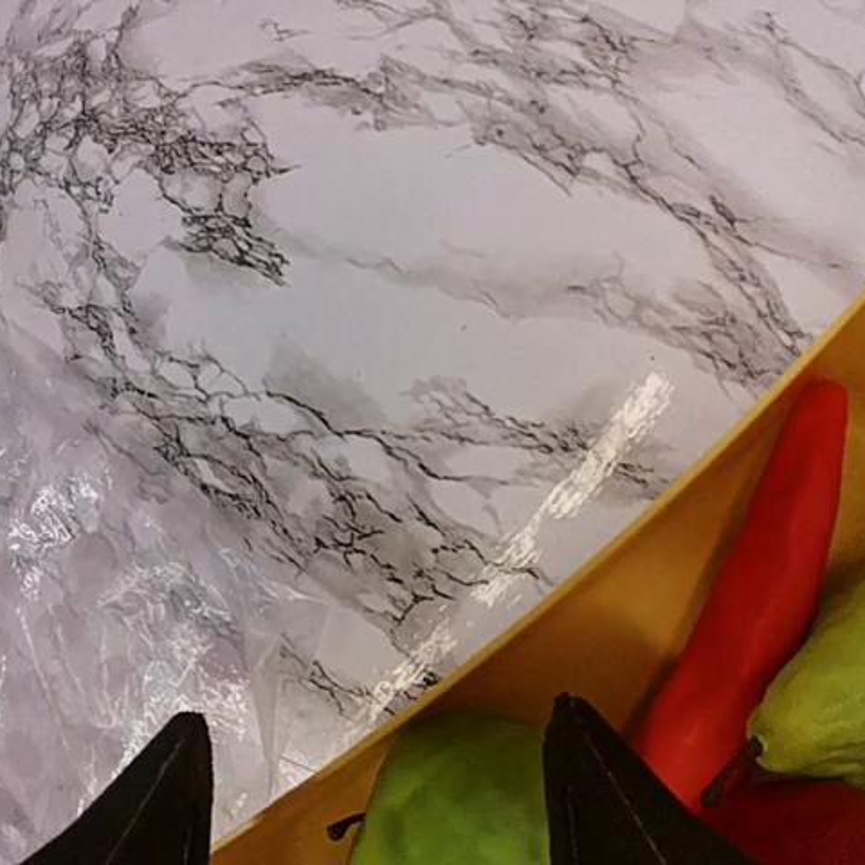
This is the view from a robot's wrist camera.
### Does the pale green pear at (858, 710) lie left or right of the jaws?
right

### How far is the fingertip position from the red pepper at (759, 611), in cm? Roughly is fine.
about 11 centimetres

